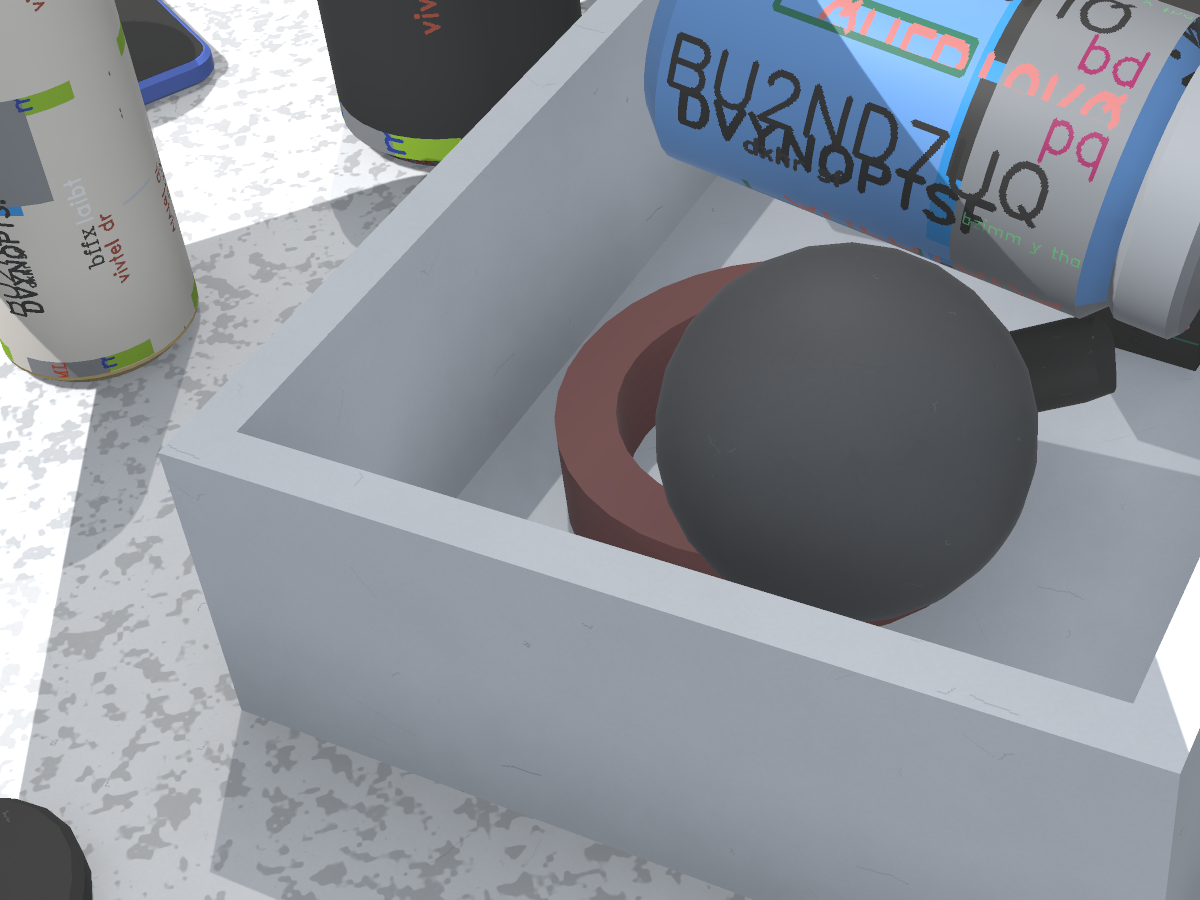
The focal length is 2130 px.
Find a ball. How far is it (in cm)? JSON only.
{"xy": [847, 431], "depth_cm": 37.6}
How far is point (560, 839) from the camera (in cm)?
42.6
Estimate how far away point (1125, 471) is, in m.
0.484
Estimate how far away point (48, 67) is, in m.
0.492
